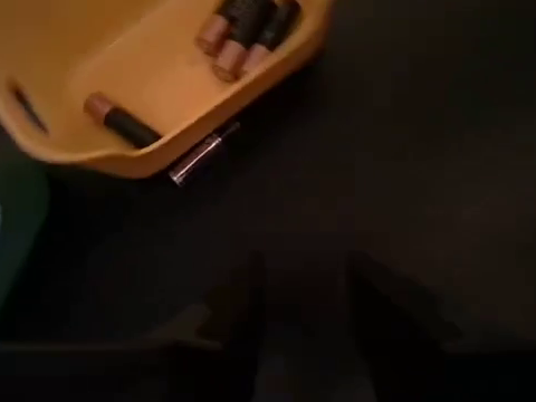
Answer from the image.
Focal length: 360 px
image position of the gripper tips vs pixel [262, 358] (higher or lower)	higher
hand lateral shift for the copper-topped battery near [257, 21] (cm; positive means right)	-1.6
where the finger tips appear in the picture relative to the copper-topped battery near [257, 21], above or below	below
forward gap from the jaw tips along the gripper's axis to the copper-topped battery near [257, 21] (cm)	11.1
